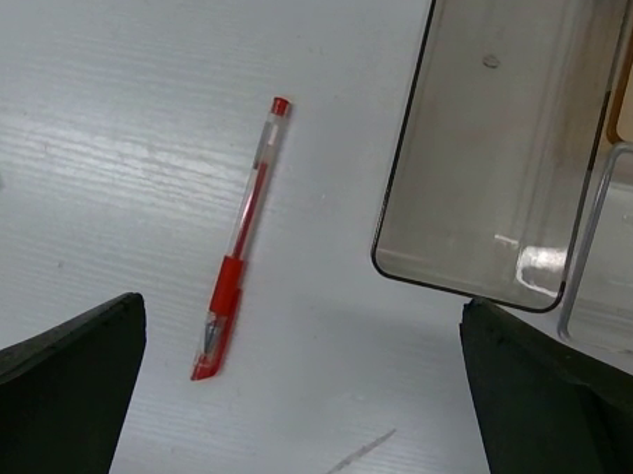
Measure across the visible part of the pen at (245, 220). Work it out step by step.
Physical span: about 14.8 cm
Endpoints: (204, 378), (278, 97)
Span in pixels = sqrt((278 - 204)^2 + (378 - 97)^2) = 291 px
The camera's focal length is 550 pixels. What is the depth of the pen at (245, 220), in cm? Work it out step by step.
Distance from the camera = focal length * physical span / span in pixels = 550 * 14.8 / 291 = 28.0 cm
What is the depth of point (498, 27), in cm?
27.4
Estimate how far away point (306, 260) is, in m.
0.281
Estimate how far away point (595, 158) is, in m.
0.221
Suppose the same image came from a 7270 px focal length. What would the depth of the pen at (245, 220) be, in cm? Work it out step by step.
Distance from the camera = focal length * physical span / span in pixels = 7270 * 14.8 / 291 = 369.7 cm
